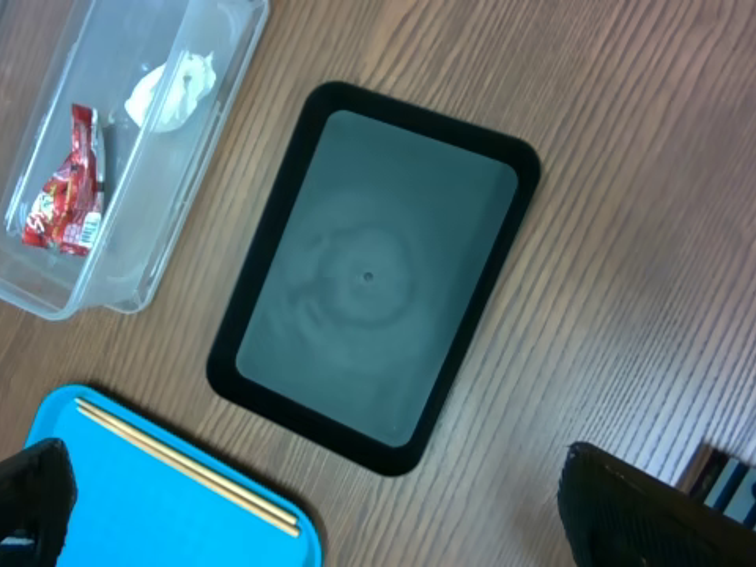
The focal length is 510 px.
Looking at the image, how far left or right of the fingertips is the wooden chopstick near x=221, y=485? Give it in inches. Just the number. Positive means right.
-3.3
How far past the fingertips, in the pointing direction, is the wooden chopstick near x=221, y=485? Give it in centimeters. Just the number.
26.8
